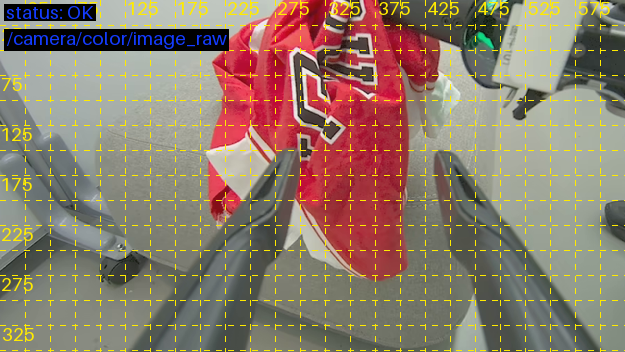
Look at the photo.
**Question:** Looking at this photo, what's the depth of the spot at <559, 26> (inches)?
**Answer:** 4.6 inches

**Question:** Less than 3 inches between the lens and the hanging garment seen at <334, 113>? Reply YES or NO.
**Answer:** NO

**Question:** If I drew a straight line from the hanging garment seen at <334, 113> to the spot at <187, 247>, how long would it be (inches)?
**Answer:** 15.5 inches

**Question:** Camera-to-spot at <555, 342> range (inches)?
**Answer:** 2.2 inches

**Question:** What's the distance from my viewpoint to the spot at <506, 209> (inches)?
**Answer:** 28.7 inches

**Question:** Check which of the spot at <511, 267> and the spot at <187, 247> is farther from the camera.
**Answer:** the spot at <187, 247>

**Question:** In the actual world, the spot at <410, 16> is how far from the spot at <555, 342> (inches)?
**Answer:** 7.2 inches

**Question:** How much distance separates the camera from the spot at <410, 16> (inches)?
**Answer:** 7.4 inches

